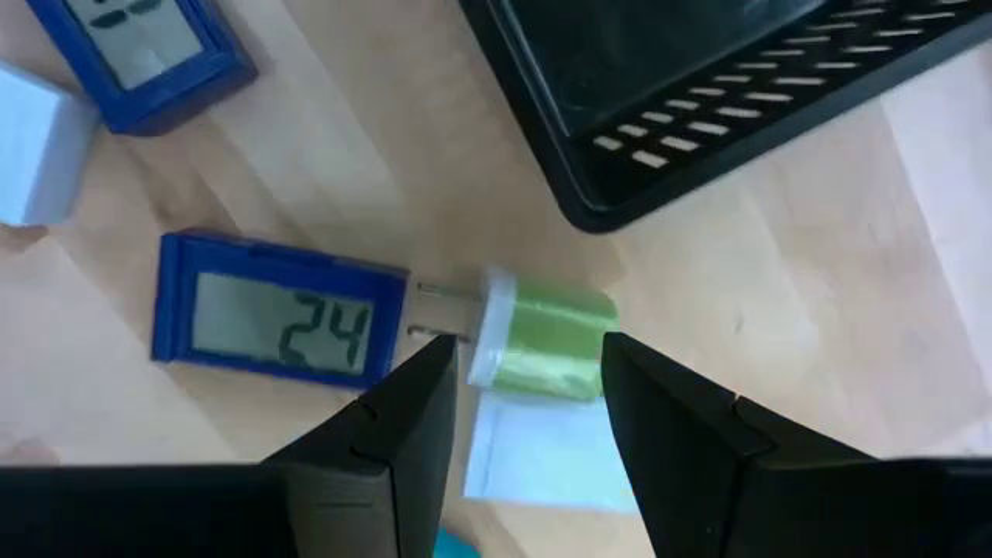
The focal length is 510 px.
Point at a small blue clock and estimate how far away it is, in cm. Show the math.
Location: (270, 309)
Edges: (159, 293), (398, 326)
Apparent size = sqrt((398 - 159)^2 + (326 - 293)^2) = 241 px
Real size: about 6.2 cm
Distance = focal length * real size / apparent size = 510 * 6.2 / 241 = 13.1 cm
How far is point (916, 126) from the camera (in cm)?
14.9
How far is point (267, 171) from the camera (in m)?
0.140
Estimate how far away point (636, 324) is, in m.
0.160
